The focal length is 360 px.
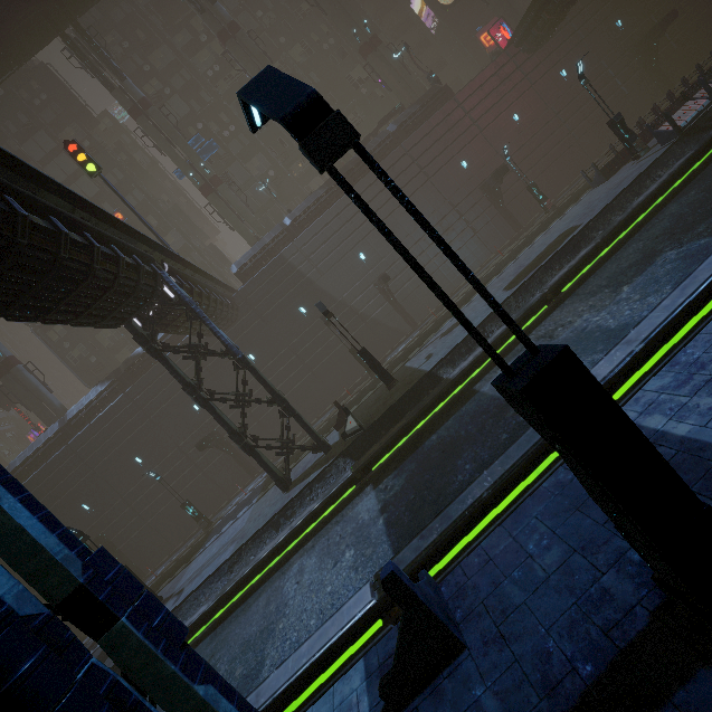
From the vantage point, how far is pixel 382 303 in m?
29.7

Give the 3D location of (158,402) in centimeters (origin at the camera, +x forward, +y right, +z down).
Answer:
(2861, -1583, 376)

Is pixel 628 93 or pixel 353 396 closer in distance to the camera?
pixel 353 396

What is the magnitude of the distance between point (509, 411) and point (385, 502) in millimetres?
4637

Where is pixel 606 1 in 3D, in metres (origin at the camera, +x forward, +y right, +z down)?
(30.49, 21.31, -30.16)

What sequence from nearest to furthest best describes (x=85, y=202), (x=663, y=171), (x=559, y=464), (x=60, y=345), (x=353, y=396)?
1. (x=559, y=464)
2. (x=85, y=202)
3. (x=663, y=171)
4. (x=353, y=396)
5. (x=60, y=345)

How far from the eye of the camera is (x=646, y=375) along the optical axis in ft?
22.5

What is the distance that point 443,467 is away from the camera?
10.2 metres

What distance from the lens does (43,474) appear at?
28.1 meters

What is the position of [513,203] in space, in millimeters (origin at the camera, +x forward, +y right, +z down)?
(30556, 13449, -12971)

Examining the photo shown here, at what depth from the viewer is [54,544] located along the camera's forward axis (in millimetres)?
3395

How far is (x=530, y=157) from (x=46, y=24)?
41072 millimetres

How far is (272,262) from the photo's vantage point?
29.0 metres

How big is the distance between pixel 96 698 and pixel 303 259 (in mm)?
28490

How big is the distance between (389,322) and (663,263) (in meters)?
20.6

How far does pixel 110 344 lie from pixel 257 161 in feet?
84.9

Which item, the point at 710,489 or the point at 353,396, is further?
the point at 353,396

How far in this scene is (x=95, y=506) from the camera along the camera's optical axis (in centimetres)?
2866

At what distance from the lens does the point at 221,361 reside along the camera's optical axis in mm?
28887

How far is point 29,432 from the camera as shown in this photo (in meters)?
66.4

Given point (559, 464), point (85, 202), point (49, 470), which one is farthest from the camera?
point (49, 470)

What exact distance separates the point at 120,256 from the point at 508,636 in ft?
46.8

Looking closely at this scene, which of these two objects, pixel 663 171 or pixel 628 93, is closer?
pixel 663 171
